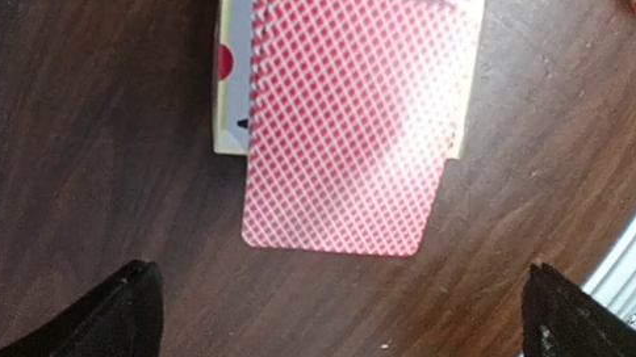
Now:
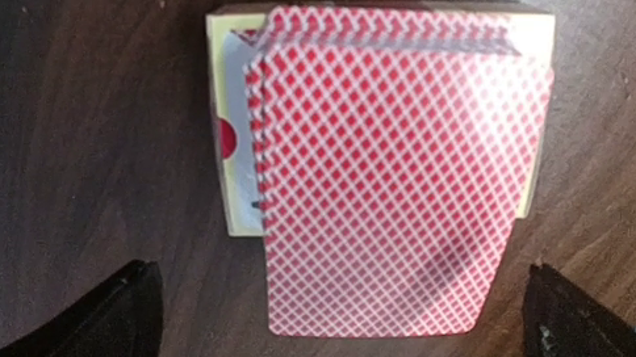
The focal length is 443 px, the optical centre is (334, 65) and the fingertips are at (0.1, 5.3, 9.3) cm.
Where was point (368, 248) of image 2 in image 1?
[332, 156]
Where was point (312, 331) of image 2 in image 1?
[278, 240]
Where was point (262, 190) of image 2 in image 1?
[253, 97]
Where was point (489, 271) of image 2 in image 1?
[429, 192]
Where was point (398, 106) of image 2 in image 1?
[364, 36]
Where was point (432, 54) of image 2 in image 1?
out of view
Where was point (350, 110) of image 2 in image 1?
[328, 35]
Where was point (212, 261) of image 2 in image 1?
[187, 193]
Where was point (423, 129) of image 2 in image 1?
[381, 56]
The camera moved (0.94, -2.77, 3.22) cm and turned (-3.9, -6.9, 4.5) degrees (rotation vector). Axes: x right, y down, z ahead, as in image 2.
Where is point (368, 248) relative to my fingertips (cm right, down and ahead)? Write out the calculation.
In image 1: (332, 156)
Lens distortion: too large to triangulate
Depth by eye ≈ 10.5 cm
Right of the camera ≈ 0.9 cm
Down from the camera ≈ 4.6 cm
Offset = (right, down, depth) - fingertips = (0.9, 4.6, 10.5) - (0.1, 5.3, 9.3) = (0.8, -0.7, 1.2) cm
Would the fingertips close on that exact spot? maybe
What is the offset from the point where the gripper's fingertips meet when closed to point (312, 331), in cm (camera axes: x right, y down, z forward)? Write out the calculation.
In image 1: (278, 240)
Lens distortion: too large to triangulate
Depth by eye ≈ 11.4 cm
Right of the camera ≈ -0.7 cm
Down from the camera ≈ 7.8 cm
Offset = (right, down, depth) - fingertips = (-0.7, 7.8, 11.4) - (0.1, 5.3, 9.3) = (-0.8, 2.5, 2.1) cm
Would the fingertips close on that exact spot? no
